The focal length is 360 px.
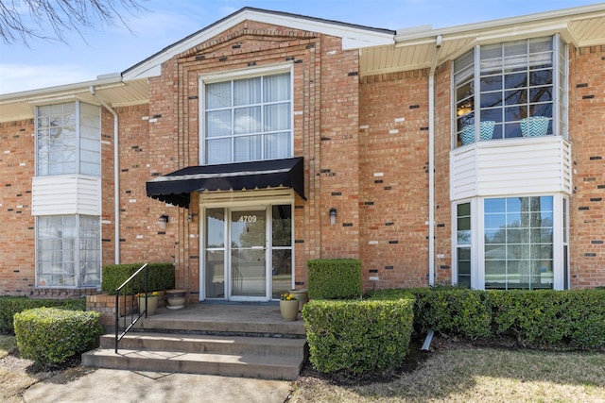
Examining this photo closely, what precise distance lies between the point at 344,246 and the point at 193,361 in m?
3.33

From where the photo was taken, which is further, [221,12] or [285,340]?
[221,12]

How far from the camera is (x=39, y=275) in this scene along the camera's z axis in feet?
31.2

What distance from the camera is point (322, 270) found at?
6.28 m

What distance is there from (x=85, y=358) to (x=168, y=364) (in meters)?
1.48

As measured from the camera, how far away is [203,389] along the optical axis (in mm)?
4641

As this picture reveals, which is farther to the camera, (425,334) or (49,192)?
(49,192)

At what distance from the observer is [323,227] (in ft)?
23.4

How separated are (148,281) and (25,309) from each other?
9.08 ft

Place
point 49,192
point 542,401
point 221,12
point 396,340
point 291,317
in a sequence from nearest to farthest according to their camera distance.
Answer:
point 542,401 < point 396,340 < point 291,317 < point 221,12 < point 49,192

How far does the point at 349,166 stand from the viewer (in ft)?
23.1

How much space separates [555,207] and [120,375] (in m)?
7.60

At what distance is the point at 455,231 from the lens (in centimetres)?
713

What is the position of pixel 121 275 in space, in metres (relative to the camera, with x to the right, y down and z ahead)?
(-3.53, 1.44, 7.00)

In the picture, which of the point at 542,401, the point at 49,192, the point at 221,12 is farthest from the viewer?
the point at 49,192

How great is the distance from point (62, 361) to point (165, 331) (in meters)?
1.55

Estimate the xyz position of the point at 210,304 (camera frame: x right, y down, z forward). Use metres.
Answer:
(-1.98, 2.21, 7.69)

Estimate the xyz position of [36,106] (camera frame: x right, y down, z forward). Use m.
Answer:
(-6.97, -2.50, 9.39)

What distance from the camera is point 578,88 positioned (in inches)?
267

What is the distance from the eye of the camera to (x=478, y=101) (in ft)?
22.3

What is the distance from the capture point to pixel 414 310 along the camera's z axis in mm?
6043

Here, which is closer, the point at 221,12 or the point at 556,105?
the point at 556,105

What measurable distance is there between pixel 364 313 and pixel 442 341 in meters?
2.03
